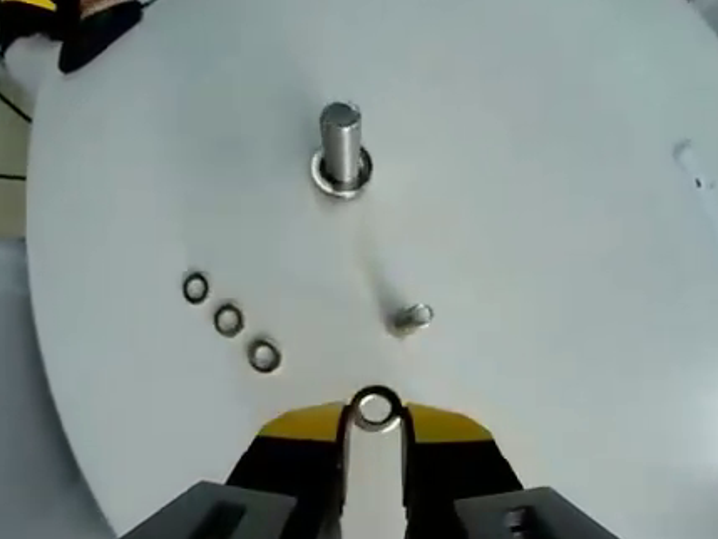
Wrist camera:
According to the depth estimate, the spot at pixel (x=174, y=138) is 225 mm from the camera.
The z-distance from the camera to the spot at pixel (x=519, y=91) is 240 mm.
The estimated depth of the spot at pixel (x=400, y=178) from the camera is 219 mm.
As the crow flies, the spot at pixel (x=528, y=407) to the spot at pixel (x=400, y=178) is 165 mm.
